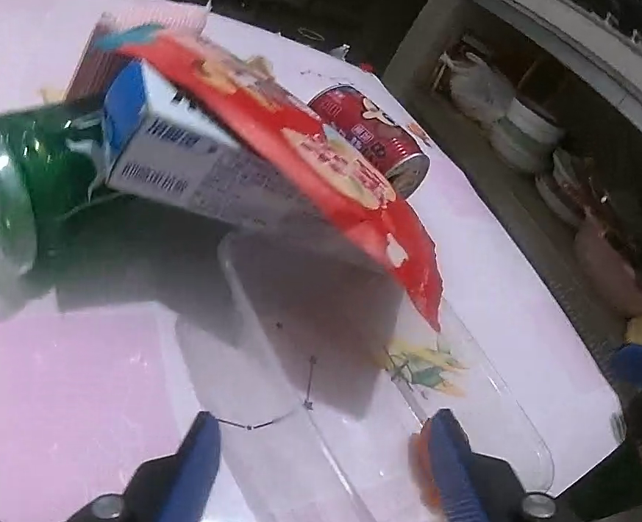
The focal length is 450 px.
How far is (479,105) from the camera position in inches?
43.87

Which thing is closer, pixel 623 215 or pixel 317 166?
pixel 317 166

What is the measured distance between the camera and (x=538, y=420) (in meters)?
0.269

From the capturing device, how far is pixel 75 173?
16.7cm

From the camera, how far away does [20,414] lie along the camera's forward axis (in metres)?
0.140

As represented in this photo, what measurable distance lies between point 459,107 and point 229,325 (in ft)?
3.747

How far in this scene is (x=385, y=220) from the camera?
21.4cm

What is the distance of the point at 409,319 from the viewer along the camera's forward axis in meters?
0.282

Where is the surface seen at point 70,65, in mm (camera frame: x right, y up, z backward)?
(-218, 178, -326)

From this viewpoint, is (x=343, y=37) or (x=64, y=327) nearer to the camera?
(x=64, y=327)

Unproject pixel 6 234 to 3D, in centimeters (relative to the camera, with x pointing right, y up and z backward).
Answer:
(-12.3, 1.4, -14.6)

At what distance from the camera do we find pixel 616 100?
0.648 metres

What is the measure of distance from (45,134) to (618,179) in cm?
117.7

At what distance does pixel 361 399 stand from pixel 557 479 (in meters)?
0.151

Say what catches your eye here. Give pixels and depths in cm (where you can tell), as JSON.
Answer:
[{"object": "green plastic bottle", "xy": [23, 195], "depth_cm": 14.5}, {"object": "red snack bag", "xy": [325, 151]}, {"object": "clear plastic tray", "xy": [340, 401]}, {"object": "red drink can", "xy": [369, 135], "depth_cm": 31.6}, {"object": "pink worktop", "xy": [45, 370], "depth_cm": 15.8}]

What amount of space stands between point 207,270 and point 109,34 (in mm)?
136

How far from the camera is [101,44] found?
0.174 m

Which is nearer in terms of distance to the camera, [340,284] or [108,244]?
[108,244]
